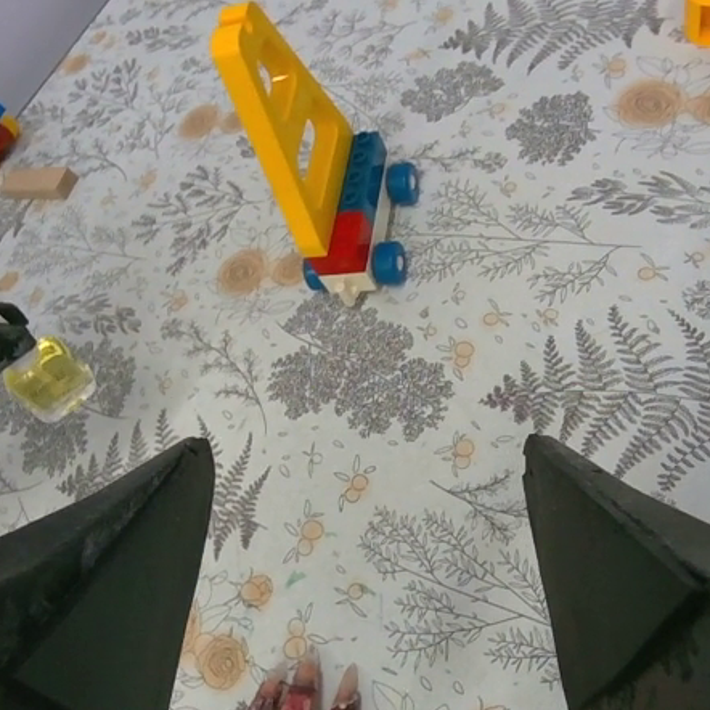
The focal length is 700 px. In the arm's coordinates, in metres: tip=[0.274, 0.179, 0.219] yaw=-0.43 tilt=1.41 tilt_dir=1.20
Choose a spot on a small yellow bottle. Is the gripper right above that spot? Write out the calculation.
Small yellow bottle: at (48, 379)
Spot straight below the gripper: (533, 621)
Gap right in the image ~ -0.214 m
Gap up in the image ~ 0.114 m
Image right, in the arm's axes = (cos(yaw), sin(yaw)) = (cos(-0.43), sin(-0.43)) = (0.909, -0.417)
Image up, in the arm's axes = (-sin(yaw), cos(yaw)) = (0.417, 0.909)
Move = gap right * image right + gap up * image up = -0.214 * (0.909, -0.417) + 0.114 * (0.417, 0.909) = (-0.147, 0.193) m
Goal = tip + move = (0.274, 0.179) + (-0.147, 0.193) = (0.127, 0.372) m
Distance to move = sqrt((-0.147)**2 + 0.193**2) = 0.243 m
Lined up (within 0.02 m)? 0.243 >= 0.02, so no
